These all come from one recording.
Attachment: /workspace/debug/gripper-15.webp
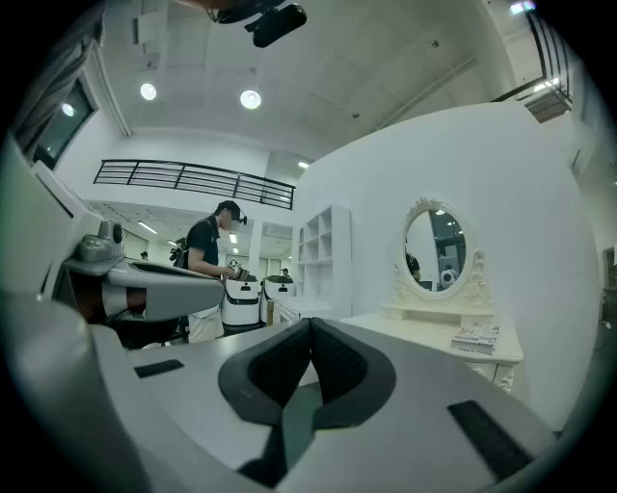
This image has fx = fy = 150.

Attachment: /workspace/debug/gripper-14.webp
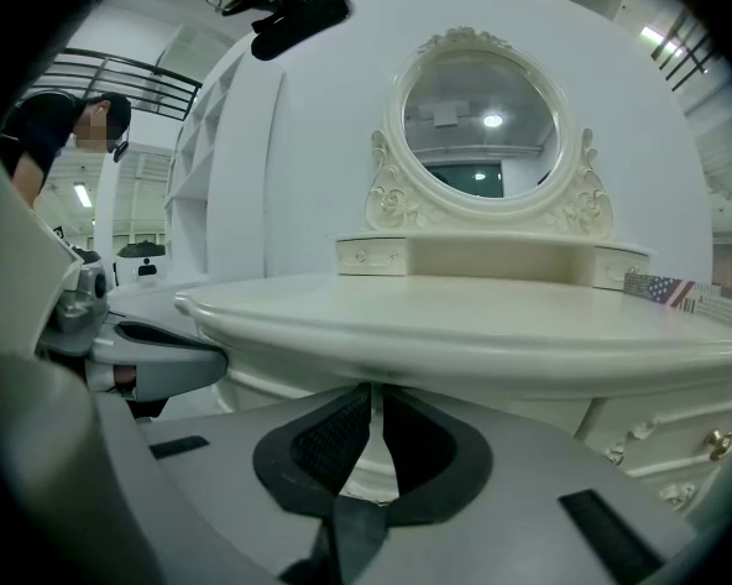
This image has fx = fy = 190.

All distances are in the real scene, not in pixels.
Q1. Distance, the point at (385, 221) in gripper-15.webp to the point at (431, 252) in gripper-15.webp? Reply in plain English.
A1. Around 489 mm.

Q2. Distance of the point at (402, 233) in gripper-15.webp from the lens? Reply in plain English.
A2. That's 1036 mm.

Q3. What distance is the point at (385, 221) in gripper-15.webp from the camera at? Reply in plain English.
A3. 1216 mm or so.

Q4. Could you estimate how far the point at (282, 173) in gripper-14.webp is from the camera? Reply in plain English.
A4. It's 655 mm away.

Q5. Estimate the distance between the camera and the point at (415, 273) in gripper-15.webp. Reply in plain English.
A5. About 930 mm.

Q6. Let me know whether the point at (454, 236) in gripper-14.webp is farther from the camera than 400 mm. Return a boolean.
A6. false

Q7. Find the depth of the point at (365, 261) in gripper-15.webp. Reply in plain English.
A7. 1375 mm or so.

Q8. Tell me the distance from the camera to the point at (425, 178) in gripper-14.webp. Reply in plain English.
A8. Roughly 410 mm from the viewpoint.

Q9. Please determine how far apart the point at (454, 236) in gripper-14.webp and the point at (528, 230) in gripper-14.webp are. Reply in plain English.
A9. I'd say 207 mm.

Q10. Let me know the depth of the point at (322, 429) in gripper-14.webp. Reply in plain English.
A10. It's 63 mm away.

